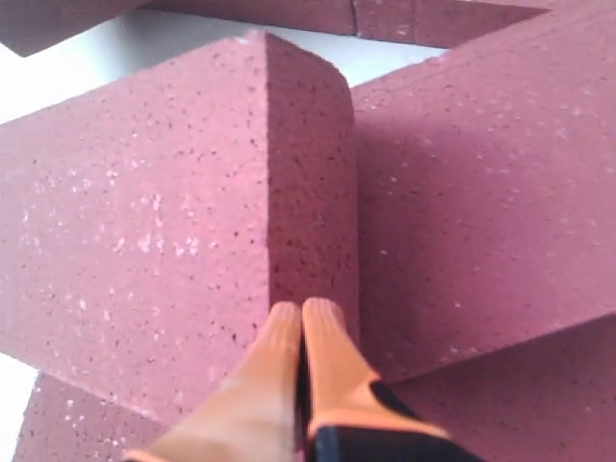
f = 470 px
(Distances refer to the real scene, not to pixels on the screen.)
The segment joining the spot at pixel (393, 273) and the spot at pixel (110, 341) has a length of 11 centimeters.
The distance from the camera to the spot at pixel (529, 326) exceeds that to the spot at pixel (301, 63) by 3 centimeters.
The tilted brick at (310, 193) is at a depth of 15 centimeters.
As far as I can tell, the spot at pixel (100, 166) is 18 centimeters from the camera.
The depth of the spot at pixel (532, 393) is 22 centimeters.
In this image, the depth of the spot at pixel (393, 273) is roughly 19 centimeters.
